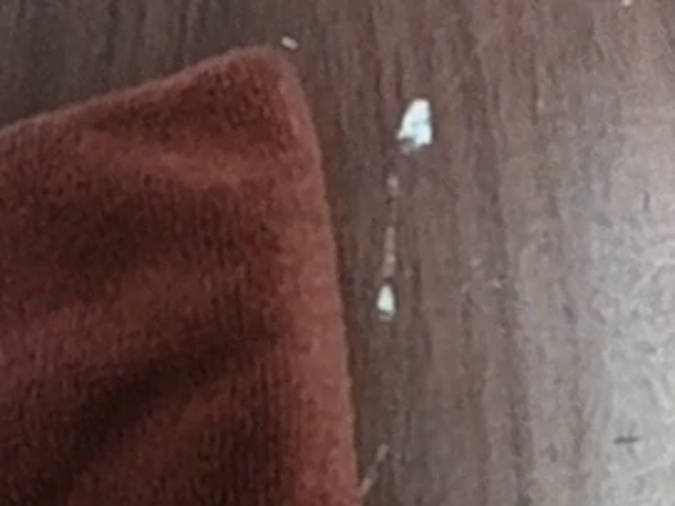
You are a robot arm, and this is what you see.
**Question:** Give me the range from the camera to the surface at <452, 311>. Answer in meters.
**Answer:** Depth: 0.107 m.

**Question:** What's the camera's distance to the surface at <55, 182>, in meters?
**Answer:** Roughly 0.109 m from the viewpoint.

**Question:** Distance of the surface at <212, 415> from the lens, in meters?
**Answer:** I'd estimate 0.102 m.

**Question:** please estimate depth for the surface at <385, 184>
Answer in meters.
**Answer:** Around 0.113 m.

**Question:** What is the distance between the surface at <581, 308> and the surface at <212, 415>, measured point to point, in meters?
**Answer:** 0.049 m or so.

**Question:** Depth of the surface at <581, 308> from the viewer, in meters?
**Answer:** 0.105 m, roughly.

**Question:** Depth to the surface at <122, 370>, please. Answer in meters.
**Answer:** Roughly 0.105 m from the viewpoint.

